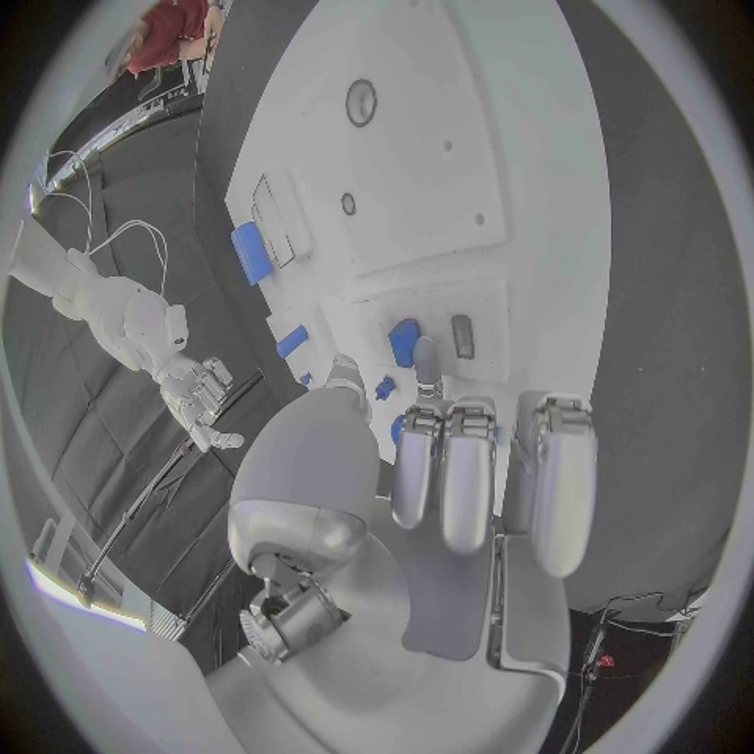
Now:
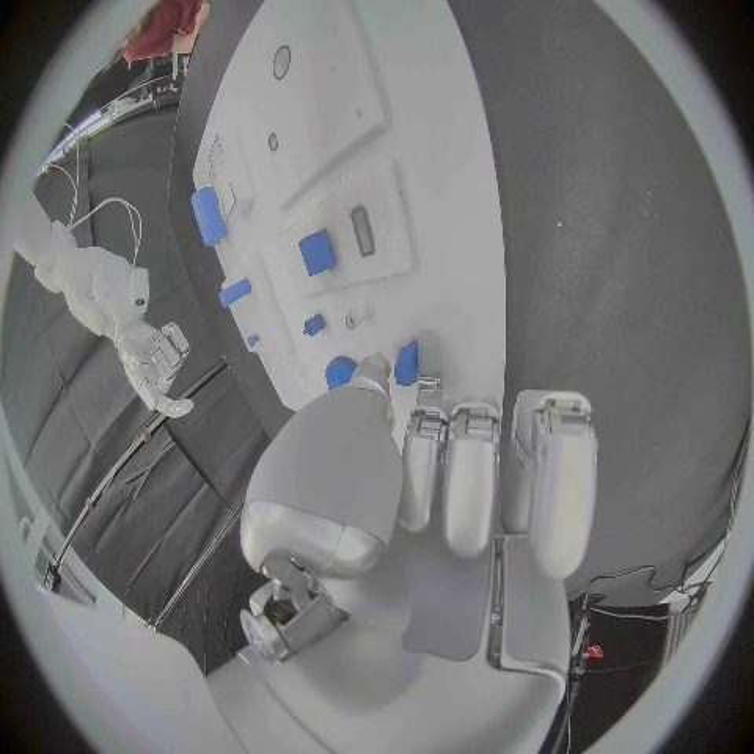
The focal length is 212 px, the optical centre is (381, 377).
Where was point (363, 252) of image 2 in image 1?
[459, 353]
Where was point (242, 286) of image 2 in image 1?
[298, 335]
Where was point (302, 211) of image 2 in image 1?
[383, 285]
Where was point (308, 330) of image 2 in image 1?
[381, 395]
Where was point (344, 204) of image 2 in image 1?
[445, 307]
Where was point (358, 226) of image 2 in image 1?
[458, 331]
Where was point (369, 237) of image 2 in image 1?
[470, 345]
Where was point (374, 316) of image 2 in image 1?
[456, 398]
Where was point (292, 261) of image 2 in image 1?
[369, 332]
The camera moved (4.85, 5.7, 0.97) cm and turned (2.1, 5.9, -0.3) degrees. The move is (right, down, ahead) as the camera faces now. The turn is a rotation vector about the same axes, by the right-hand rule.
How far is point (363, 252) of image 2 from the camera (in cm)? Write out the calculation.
In image 1: (459, 353)
Lens distortion: too large to triangulate
Depth by eye ~ 12.4 cm
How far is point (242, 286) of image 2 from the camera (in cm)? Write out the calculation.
In image 1: (298, 335)
Lens distortion: too large to triangulate
Depth by eye ~ 21.3 cm
